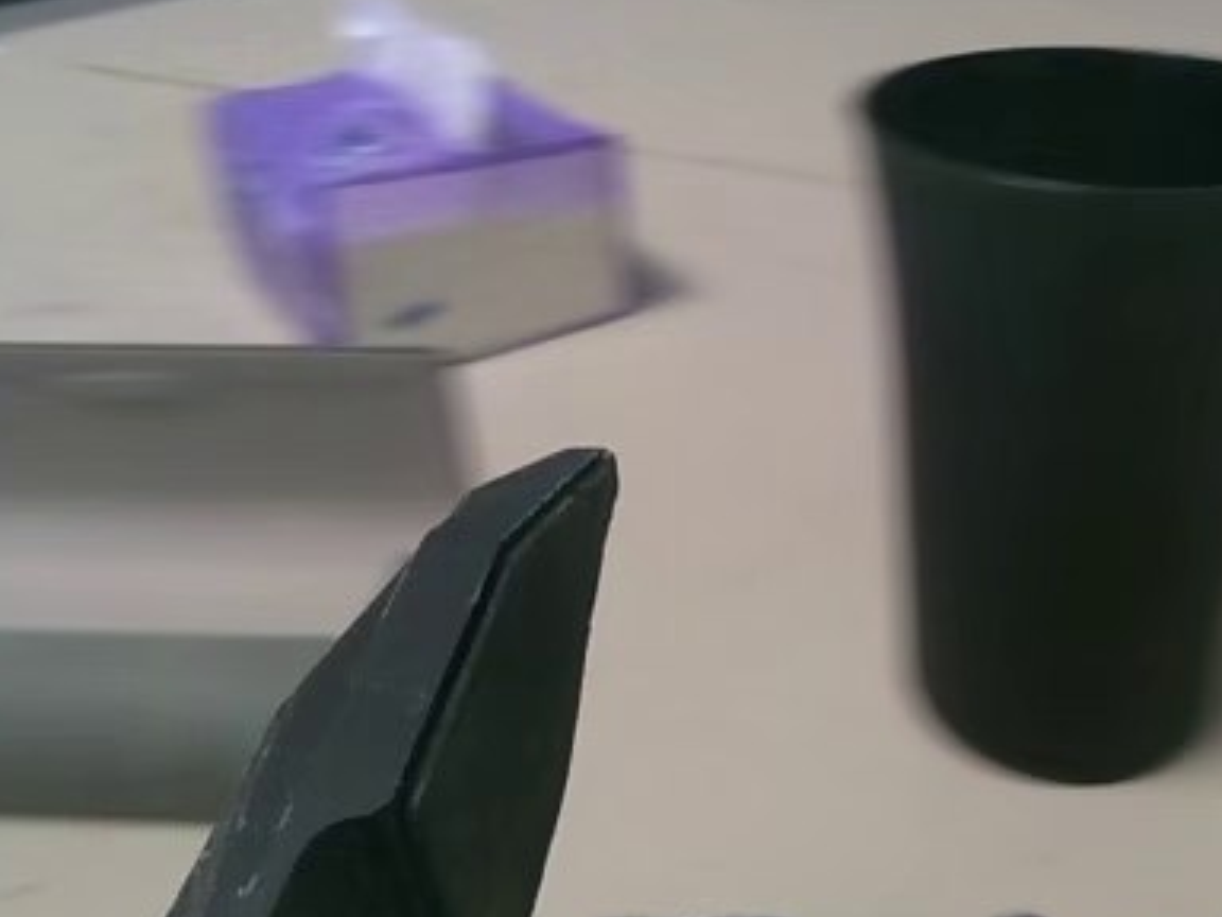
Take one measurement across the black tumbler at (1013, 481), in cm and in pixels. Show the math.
Actual span ~ 12.7 cm
Opposite edges: (945, 722), (1137, 51)
Span in pixels = sqrt((1137 - 945)**2 + (722 - 51)**2) = 698 px
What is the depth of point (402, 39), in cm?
39.6
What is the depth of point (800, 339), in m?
0.394
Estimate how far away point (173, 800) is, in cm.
21.7
